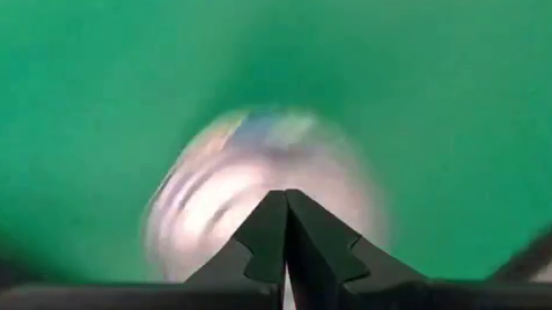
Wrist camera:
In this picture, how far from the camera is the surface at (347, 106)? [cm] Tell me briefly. In camera coordinates, the surface at (347, 106) has a depth of 16.0 centimetres.
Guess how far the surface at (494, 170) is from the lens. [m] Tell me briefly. In camera coordinates, the surface at (494, 170) has a depth of 0.174 metres.
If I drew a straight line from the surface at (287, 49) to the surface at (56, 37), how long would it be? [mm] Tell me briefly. The surface at (56, 37) lies at a distance from the surface at (287, 49) of about 95 millimetres.
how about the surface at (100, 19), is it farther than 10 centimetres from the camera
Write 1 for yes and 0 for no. 1
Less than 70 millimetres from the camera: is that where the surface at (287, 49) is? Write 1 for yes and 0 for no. 0
